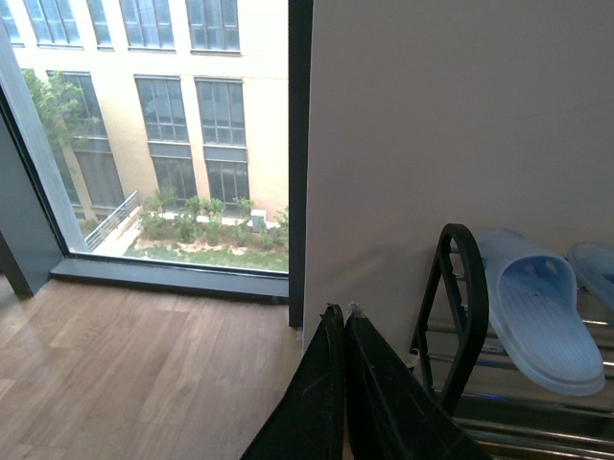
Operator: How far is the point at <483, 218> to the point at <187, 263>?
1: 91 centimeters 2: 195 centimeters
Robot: 1
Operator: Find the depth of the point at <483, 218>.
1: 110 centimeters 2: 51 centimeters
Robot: 2
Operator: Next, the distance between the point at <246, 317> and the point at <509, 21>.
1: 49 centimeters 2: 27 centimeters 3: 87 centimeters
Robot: 3
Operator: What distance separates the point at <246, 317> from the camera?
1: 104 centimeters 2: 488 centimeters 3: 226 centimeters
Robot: 1
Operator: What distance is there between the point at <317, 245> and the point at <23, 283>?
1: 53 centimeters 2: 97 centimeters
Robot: 2
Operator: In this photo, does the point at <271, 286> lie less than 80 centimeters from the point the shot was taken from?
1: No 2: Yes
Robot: 1
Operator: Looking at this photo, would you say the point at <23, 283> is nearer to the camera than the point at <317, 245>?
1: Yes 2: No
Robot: 2
